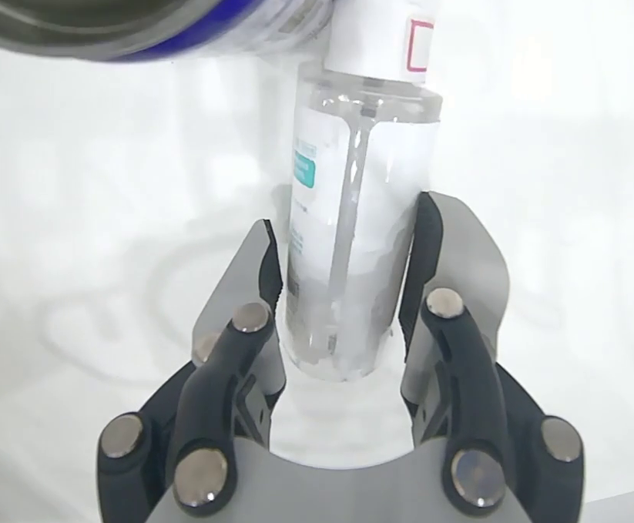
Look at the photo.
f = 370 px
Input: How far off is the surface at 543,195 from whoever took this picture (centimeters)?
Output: 13.7 centimeters
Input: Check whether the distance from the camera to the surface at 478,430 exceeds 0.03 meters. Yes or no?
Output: yes
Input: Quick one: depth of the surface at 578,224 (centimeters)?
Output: 14.2 centimeters
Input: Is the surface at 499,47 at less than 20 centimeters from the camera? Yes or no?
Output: yes
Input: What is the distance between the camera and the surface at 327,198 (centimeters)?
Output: 10.1 centimeters
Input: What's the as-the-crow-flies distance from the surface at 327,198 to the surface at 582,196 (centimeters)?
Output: 10.9 centimeters
